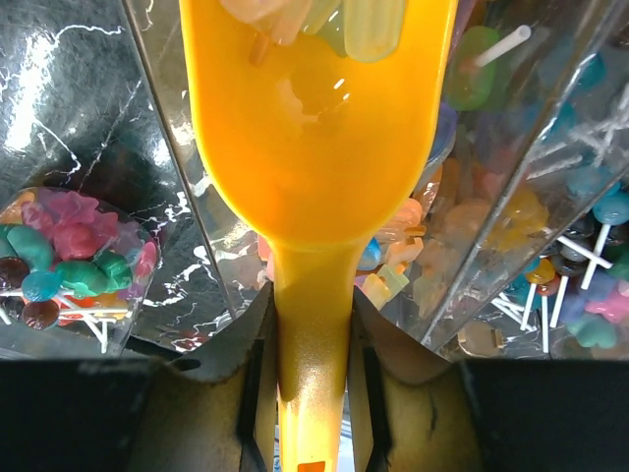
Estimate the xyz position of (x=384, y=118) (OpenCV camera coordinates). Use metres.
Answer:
(0.018, -0.033, 0.104)

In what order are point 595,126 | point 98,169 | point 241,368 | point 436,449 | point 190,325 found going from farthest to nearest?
point 190,325 → point 98,169 → point 595,126 → point 241,368 → point 436,449

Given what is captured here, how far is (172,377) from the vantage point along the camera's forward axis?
0.131 feet

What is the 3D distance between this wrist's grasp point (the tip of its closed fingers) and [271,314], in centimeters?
4.0

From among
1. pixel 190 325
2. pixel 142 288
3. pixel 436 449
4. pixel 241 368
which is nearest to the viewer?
pixel 436 449

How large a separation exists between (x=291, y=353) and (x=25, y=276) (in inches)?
5.50

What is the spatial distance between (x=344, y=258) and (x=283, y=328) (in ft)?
0.093

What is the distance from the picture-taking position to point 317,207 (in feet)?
0.339

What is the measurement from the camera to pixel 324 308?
110 millimetres

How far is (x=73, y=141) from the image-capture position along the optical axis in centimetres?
17.2

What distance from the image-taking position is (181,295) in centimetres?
28.2

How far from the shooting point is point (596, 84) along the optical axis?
0.374ft

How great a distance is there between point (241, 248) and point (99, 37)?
0.123m

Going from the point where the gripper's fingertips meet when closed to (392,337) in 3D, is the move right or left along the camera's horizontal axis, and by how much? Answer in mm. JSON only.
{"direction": "right", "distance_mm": 19}

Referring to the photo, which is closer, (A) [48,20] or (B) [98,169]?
(A) [48,20]

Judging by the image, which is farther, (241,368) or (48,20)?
(48,20)

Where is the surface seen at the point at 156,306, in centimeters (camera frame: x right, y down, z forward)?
(-12.7, 5.2, 30.1)

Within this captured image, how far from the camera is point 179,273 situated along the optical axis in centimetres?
25.7

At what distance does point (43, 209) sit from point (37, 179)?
1.8 centimetres

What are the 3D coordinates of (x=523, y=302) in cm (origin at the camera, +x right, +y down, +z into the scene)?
(10.9, 3.3, 20.2)

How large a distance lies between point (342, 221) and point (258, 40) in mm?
51

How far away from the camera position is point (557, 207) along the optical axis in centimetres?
15.6

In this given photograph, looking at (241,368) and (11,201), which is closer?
(241,368)

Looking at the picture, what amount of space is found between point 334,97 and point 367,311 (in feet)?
0.197

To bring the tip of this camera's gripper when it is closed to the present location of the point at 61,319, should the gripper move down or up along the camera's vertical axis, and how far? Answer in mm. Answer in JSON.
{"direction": "down", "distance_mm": 19}

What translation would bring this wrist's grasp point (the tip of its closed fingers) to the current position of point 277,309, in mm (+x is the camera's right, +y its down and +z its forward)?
(-10, 1, -35)

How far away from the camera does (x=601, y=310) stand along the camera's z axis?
198mm
